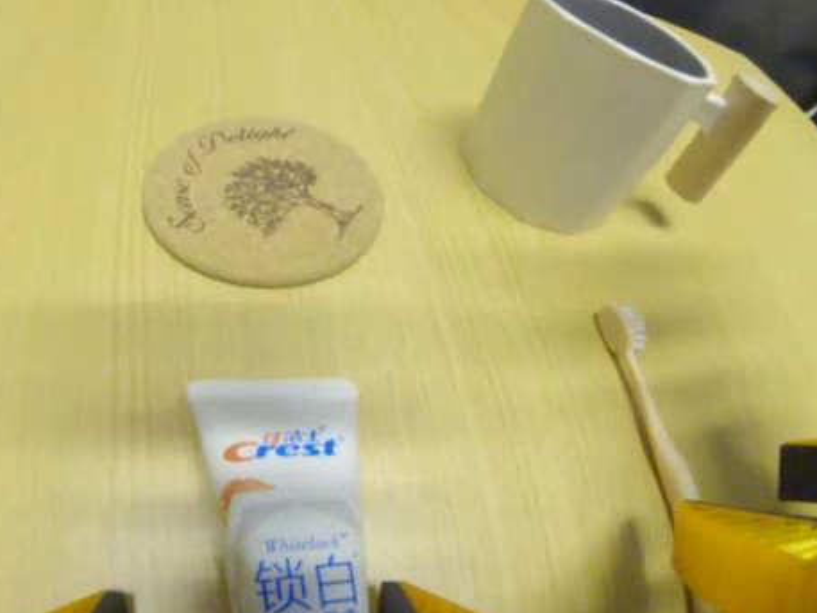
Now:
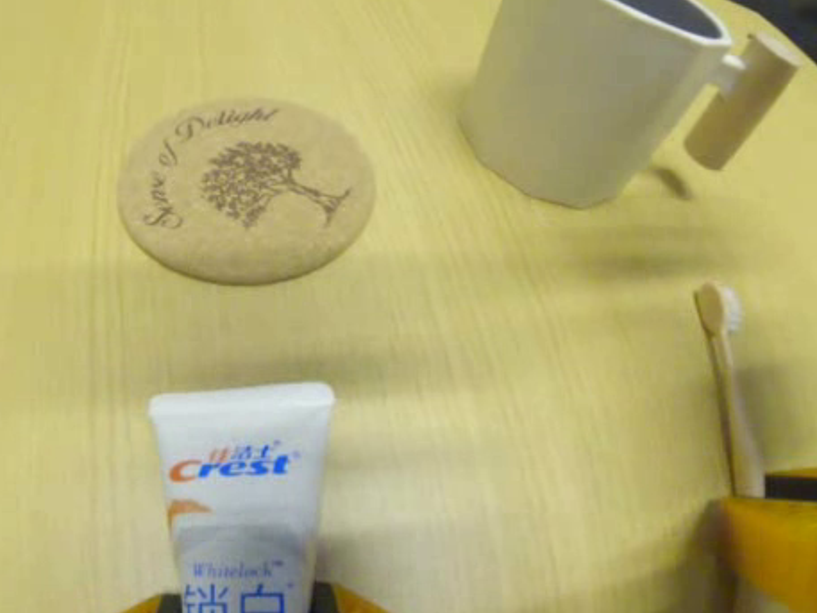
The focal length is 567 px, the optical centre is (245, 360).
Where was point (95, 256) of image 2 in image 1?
[119, 255]
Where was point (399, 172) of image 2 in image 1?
[405, 194]
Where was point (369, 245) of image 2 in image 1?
[377, 258]
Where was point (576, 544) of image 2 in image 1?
[567, 540]
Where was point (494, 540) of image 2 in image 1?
[492, 534]
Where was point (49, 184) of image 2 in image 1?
[73, 186]
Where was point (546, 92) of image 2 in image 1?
[546, 125]
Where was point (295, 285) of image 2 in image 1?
[311, 290]
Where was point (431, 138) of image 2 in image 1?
[435, 165]
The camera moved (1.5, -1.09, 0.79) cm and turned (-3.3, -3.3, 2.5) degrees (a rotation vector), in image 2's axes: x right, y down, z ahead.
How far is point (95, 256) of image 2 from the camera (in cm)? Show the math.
In image 1: (119, 255)
Lens distortion: too large to triangulate
Estimated depth ≈ 18.2 cm
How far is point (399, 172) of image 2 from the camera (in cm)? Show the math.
In image 1: (405, 194)
Lens distortion: too large to triangulate
Estimated depth ≈ 19.6 cm
